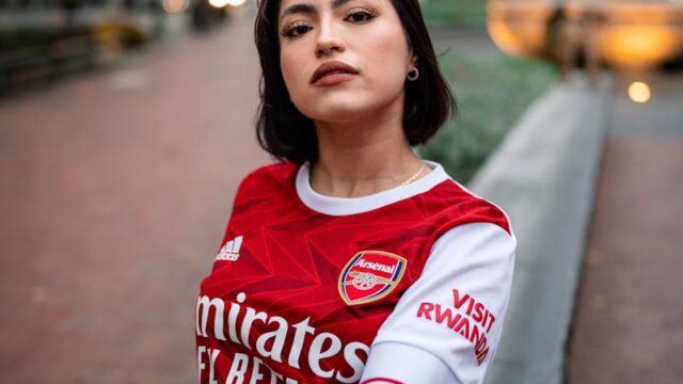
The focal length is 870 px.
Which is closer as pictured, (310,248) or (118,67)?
(310,248)

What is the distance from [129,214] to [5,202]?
128 cm

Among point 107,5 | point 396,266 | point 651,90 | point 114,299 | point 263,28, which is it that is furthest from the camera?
point 107,5

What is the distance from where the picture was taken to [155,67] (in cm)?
1986

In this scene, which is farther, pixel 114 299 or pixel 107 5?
pixel 107 5

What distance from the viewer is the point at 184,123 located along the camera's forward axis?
1237 cm

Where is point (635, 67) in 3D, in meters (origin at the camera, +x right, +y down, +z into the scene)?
(4.58, -1.94, 13.51)

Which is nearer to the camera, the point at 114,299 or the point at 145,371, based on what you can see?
the point at 145,371

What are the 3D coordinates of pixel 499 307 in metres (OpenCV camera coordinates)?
(0.32, 0.23, 1.74)

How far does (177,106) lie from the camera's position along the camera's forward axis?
1400cm

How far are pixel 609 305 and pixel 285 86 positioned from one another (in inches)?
122

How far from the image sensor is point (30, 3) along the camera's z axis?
2084 cm

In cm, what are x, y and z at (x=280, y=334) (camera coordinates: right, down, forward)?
(-13, 29, 180)

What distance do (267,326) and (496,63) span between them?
11.3m

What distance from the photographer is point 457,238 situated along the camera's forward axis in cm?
175

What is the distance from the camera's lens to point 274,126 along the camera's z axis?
230 cm

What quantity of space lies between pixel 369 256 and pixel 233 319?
344mm

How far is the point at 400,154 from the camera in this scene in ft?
6.73

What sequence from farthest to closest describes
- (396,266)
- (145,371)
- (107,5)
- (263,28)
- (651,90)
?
(107,5) → (651,90) → (145,371) → (263,28) → (396,266)

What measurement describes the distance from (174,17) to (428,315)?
28.4m

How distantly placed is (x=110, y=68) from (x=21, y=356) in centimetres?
1559

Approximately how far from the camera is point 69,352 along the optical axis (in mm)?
4621

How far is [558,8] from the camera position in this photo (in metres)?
13.2
